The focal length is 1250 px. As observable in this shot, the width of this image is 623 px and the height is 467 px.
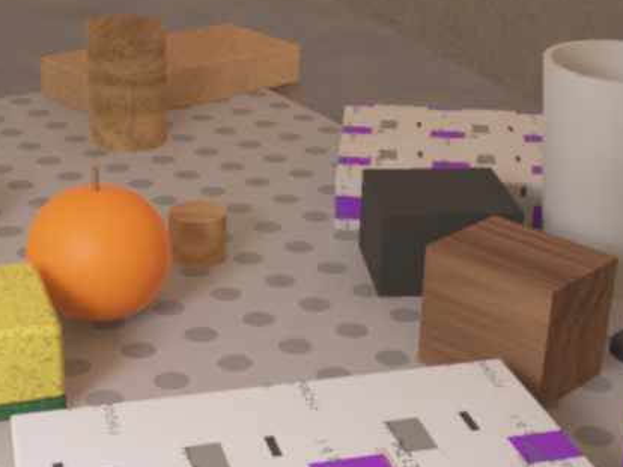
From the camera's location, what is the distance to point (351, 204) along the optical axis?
62.9 centimetres

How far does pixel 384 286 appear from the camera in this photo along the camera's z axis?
0.558 meters

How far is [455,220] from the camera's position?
55.0 cm

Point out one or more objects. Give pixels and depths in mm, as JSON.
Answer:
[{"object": "cylinder", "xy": [127, 83], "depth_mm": 715}]

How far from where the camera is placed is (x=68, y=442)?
1.324ft

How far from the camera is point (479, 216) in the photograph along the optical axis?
21.66 inches

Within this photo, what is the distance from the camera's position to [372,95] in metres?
0.853

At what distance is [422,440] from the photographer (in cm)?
41.1

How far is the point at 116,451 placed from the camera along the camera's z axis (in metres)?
0.399
